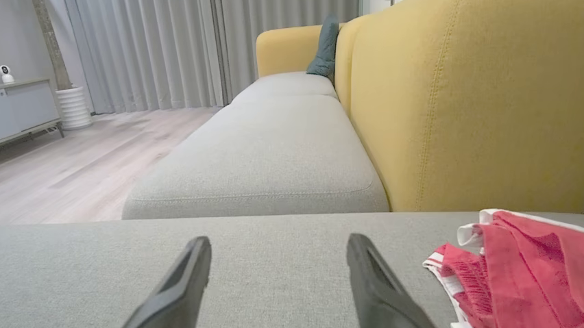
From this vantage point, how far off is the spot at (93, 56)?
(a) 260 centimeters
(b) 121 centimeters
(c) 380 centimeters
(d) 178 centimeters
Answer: c
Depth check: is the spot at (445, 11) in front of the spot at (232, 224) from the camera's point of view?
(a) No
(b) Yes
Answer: a
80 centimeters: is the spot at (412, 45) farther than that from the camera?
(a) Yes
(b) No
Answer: b
